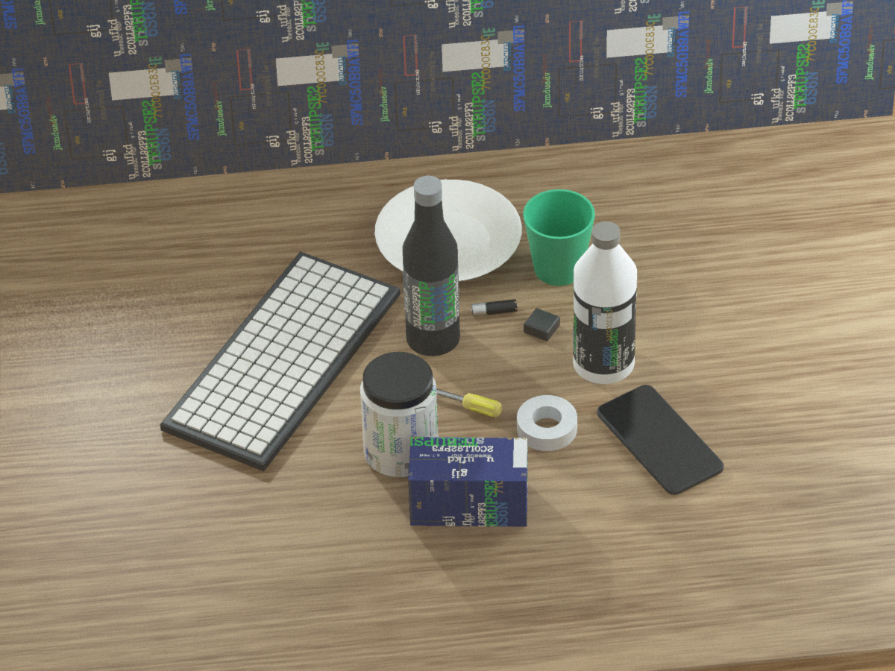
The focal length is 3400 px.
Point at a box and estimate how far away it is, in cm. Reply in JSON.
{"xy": [468, 482], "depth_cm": 353.3}
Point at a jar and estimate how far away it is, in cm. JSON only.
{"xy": [396, 409], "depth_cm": 355.6}
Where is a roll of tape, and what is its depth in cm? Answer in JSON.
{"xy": [551, 411], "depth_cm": 368.1}
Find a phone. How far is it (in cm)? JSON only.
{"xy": [660, 439], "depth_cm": 365.4}
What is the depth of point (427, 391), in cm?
356.3
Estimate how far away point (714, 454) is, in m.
3.64
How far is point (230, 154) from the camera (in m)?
4.17
